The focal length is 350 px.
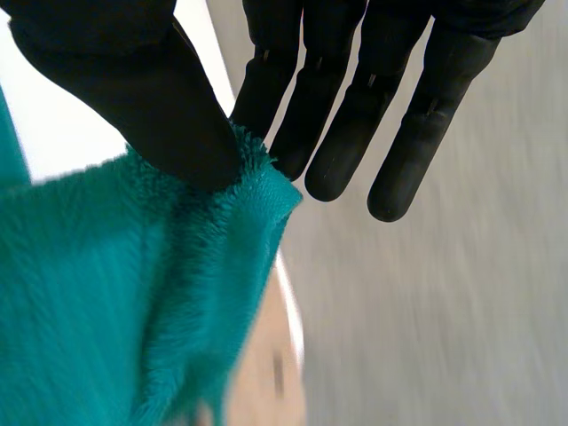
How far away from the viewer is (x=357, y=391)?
2.187ft

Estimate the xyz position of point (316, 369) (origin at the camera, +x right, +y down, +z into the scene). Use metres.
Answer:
(0.070, 0.315, 0.687)

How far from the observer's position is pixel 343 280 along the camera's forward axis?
0.651m

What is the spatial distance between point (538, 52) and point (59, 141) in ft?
2.100

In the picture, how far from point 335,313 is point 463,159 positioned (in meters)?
0.354

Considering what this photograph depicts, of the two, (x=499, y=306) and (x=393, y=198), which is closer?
(x=393, y=198)

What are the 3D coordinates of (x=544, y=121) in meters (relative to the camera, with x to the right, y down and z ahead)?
(0.402, -0.136, 0.528)

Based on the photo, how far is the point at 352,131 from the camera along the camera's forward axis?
12.9 cm

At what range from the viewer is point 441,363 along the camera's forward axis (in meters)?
0.613

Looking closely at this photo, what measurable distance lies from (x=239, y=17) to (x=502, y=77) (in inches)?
18.35

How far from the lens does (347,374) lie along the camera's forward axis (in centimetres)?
66.9

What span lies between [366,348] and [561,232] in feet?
1.220

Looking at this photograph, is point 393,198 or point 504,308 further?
point 504,308

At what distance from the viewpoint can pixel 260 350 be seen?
341 mm

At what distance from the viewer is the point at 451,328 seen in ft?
1.976

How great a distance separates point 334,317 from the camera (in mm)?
664

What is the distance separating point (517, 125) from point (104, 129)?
57.8 cm

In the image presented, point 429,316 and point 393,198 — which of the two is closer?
point 393,198

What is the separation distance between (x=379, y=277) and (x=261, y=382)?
0.373 meters

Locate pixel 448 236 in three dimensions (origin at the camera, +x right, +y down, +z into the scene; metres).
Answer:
(0.283, 0.045, 0.587)

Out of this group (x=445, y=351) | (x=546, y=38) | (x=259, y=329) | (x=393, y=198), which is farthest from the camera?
(x=445, y=351)

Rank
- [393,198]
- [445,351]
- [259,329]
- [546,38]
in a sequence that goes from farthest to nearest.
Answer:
1. [445,351]
2. [546,38]
3. [259,329]
4. [393,198]

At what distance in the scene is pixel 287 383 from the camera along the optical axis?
1.211 ft
